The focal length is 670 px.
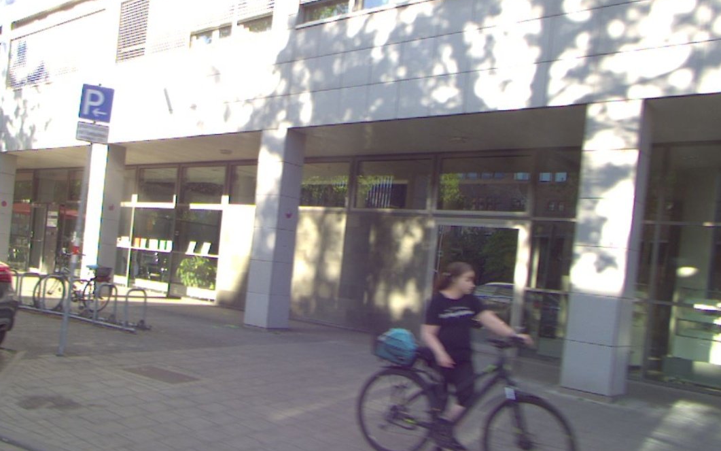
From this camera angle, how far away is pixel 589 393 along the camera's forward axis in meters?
8.91

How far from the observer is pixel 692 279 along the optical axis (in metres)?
13.0

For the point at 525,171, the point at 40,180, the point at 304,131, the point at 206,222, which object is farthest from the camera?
the point at 206,222

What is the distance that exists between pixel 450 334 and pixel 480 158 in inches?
312

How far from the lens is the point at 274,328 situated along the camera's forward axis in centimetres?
1244

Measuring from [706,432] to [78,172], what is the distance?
63.1ft

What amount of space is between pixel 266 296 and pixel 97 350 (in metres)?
4.22

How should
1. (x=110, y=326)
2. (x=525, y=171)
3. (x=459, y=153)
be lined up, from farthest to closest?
1. (x=525, y=171)
2. (x=459, y=153)
3. (x=110, y=326)

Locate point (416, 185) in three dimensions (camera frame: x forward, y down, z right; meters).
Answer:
(16.63, -0.91, 1.28)

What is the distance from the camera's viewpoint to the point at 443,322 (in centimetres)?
555

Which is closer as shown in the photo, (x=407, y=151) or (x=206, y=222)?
(x=407, y=151)

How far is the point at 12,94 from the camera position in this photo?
19189mm

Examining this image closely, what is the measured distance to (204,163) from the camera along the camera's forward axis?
685 inches

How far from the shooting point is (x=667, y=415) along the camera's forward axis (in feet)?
28.2

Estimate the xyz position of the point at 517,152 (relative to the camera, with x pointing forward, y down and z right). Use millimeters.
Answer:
(12655, -1231, 2758)

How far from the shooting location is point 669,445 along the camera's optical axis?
7.07 metres

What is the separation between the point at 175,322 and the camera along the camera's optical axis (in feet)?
41.8

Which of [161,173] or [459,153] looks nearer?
[459,153]

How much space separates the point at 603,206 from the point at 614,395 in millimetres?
2303

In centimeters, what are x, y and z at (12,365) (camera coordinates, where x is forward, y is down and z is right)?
(706, 151, -393)

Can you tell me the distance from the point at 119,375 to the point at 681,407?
720 cm

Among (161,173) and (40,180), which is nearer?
(161,173)

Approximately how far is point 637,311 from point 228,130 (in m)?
7.98
